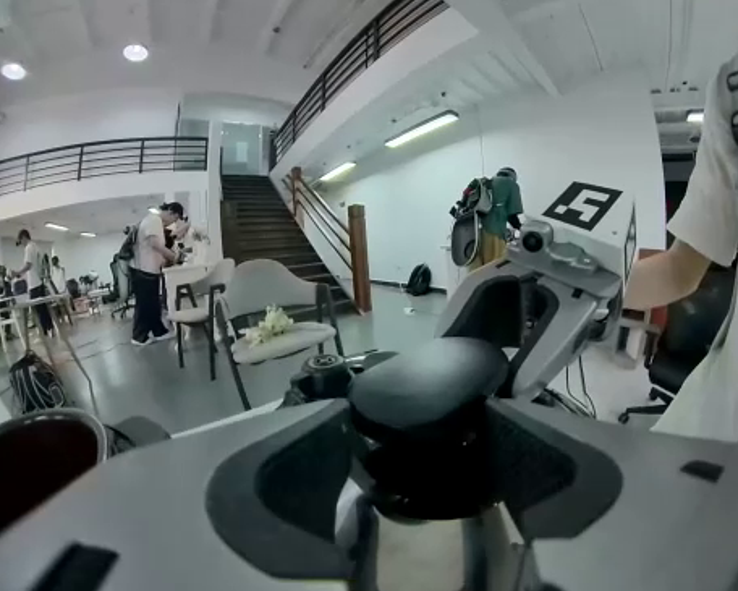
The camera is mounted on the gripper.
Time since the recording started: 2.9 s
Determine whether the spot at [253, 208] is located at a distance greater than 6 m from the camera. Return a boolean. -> False
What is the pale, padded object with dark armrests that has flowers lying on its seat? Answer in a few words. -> a chair
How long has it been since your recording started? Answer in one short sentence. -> It has been 2.9 seconds since the recording started.
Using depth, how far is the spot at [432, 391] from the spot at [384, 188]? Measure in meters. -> 4.42
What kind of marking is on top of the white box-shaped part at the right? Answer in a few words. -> a black-and-white square marker
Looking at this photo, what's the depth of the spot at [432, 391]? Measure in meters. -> 0.10
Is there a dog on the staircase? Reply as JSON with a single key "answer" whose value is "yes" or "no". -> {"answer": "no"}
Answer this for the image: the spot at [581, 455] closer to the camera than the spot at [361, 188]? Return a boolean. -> True
